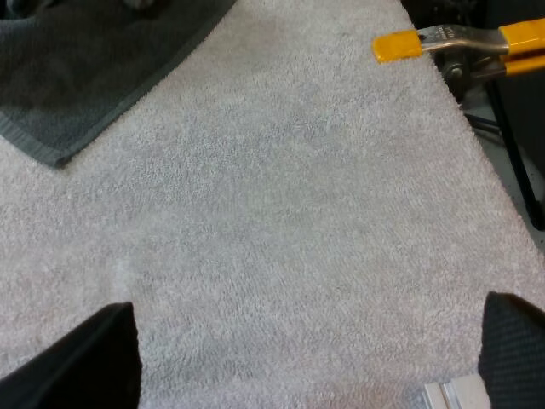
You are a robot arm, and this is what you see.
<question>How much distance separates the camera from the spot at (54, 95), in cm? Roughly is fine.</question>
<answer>Roughly 40 cm</answer>
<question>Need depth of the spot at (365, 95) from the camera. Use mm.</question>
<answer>Roughly 359 mm</answer>
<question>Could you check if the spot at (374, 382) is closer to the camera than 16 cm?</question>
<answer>No</answer>
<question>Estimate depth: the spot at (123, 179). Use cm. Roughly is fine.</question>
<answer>Roughly 35 cm</answer>
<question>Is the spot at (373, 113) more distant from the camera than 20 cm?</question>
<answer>Yes</answer>
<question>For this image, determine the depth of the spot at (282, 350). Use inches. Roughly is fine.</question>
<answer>Roughly 11 in</answer>
